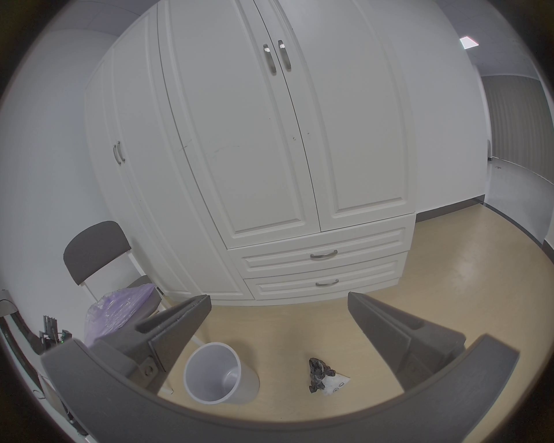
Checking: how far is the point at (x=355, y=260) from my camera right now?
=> 57.7 cm
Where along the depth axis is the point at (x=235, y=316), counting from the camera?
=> 79.1 cm
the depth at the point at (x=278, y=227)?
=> 55.5 cm
